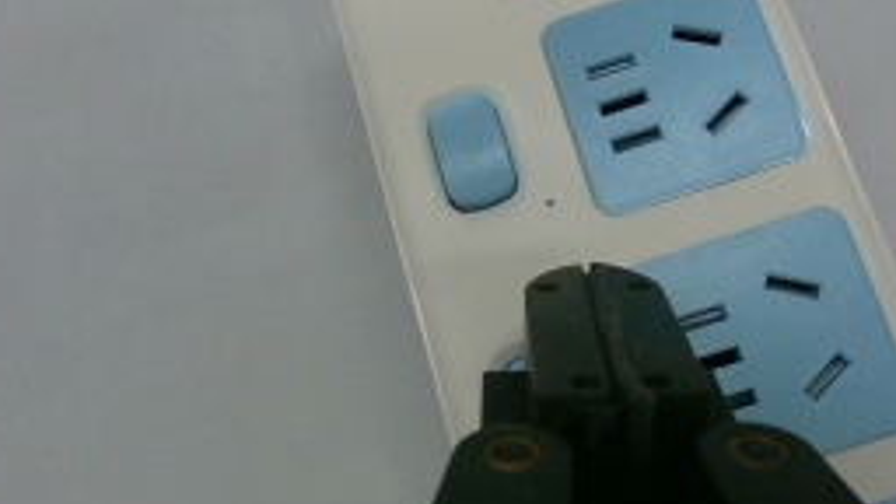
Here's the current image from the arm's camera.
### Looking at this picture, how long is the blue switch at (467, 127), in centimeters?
2.0 cm

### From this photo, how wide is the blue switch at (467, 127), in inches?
0.5 in

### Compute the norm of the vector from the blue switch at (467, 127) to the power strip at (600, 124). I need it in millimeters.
21 mm

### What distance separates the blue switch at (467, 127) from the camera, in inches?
4.7 in

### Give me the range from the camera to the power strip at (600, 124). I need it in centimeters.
11.8 cm

